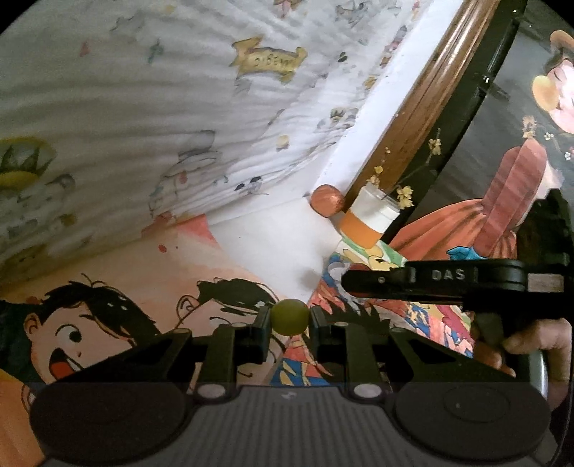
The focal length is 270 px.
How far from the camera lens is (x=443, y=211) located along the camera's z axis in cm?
67.8

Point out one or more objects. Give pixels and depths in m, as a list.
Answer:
- small round green fruit (289,317): 0.148 m

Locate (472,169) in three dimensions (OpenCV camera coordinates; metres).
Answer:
(0.528, -0.229, 0.611)

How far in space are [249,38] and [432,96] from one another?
507 millimetres

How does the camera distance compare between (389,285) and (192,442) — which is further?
(389,285)

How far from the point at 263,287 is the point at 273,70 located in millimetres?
173

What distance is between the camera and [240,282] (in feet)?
0.728

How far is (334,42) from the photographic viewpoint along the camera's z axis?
0.162m

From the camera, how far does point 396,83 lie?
45.7 centimetres

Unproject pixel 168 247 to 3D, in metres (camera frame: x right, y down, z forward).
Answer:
(-0.093, -0.001, 0.190)

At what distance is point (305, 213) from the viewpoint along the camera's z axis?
46.4 cm

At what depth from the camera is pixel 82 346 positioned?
0.099 meters

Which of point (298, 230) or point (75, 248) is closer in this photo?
point (75, 248)

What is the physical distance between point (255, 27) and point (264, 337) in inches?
5.85

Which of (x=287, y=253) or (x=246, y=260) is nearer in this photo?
(x=246, y=260)

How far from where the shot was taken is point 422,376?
0.203 feet

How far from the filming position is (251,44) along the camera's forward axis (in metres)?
0.105

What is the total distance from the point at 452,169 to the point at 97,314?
0.818m
